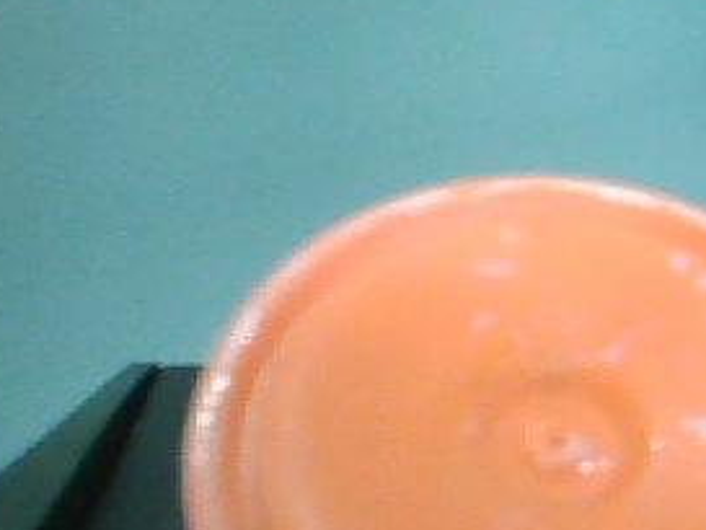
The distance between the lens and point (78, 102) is 1595mm.
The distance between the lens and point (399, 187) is 1466mm.
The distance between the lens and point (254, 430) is 100mm.
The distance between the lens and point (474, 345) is 103mm.
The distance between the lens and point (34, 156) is 1548mm.
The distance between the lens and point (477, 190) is 112mm.
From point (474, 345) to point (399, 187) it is 1366mm.
